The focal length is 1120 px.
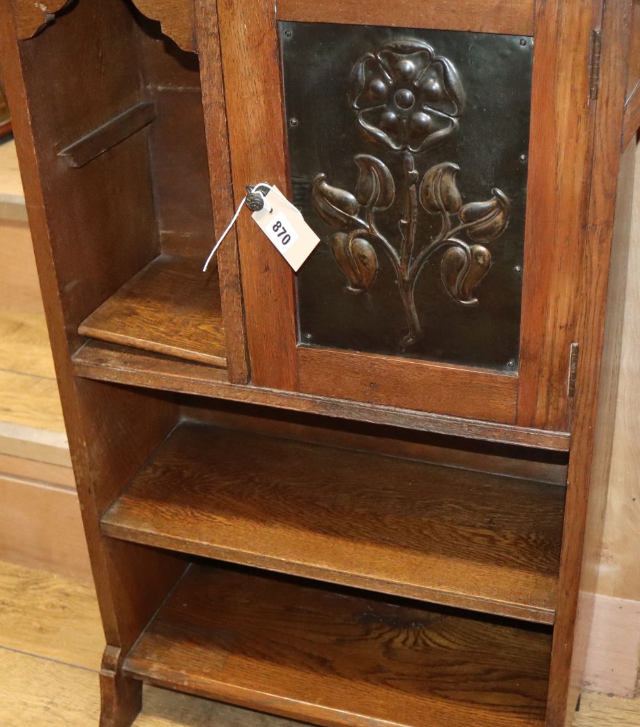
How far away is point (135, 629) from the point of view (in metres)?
1.68

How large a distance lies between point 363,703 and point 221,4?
94 cm

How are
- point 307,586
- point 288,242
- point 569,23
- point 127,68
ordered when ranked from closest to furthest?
1. point 569,23
2. point 288,242
3. point 127,68
4. point 307,586

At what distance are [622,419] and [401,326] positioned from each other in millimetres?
473

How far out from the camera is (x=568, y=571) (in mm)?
1315

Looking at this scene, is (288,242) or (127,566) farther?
(127,566)

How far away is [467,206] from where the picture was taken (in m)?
1.14

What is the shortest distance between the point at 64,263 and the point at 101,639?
765 millimetres

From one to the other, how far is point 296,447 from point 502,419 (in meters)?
0.52

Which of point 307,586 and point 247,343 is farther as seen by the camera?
point 307,586

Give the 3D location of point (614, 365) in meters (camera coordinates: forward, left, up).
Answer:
(1.38, -0.37, 0.00)

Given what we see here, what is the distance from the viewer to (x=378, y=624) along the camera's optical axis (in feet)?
5.57

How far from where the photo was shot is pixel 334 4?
1.08 metres

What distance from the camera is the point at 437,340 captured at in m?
1.23

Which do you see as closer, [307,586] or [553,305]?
[553,305]

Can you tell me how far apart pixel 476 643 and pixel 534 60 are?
92 cm

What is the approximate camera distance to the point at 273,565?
1483mm

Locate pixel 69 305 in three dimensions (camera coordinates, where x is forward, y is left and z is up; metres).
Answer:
(1.41, 0.31, 0.07)

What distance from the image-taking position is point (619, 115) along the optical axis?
40.9 inches

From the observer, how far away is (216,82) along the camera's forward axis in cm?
117

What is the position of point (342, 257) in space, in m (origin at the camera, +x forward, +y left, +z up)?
(1.22, -0.02, 0.11)

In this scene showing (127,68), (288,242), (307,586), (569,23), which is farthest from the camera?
(307,586)

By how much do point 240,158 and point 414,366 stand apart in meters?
0.30
